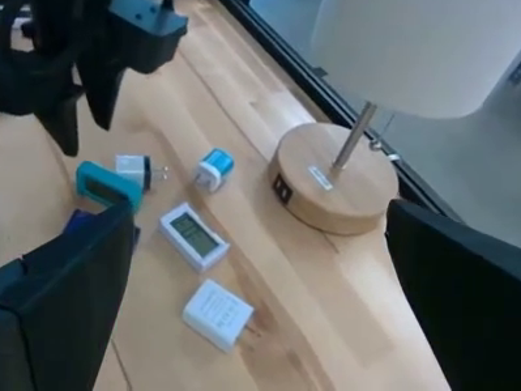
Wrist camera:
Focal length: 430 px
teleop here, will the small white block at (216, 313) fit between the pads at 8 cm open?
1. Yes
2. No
1. Yes
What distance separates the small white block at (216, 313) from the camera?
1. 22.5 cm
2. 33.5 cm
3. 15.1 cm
2. 33.5 cm
